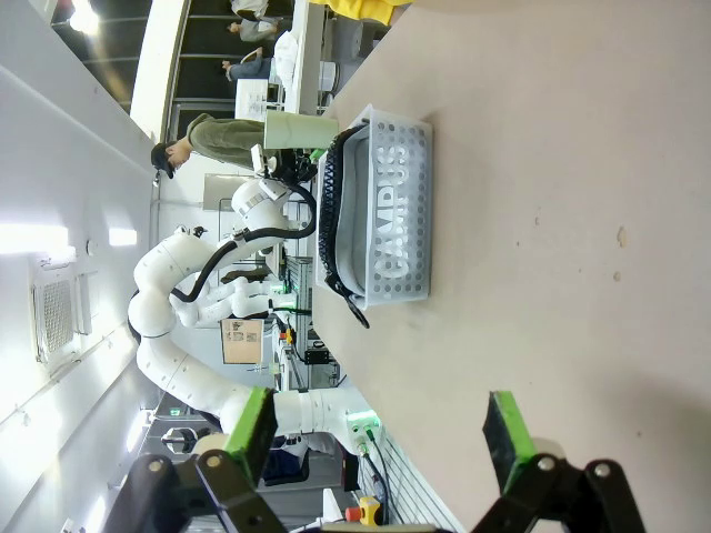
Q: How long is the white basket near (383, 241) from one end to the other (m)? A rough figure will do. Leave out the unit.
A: 0.20
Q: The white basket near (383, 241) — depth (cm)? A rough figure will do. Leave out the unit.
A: 42
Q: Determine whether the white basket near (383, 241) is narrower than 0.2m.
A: Yes
